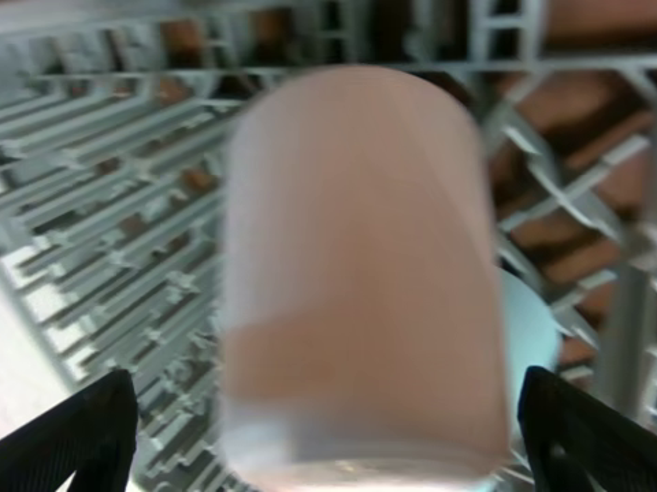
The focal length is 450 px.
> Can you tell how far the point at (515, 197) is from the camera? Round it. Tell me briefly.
The depth is 0.18 meters.
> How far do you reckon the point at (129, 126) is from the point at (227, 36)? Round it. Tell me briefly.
Straight line: 0.06 meters.
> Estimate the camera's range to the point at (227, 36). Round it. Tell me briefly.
The depth is 0.20 meters.
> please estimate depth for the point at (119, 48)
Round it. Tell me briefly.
0.24 meters.
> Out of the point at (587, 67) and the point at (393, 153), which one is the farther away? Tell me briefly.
My answer is the point at (587, 67).
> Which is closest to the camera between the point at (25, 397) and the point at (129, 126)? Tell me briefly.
That would be the point at (129, 126).
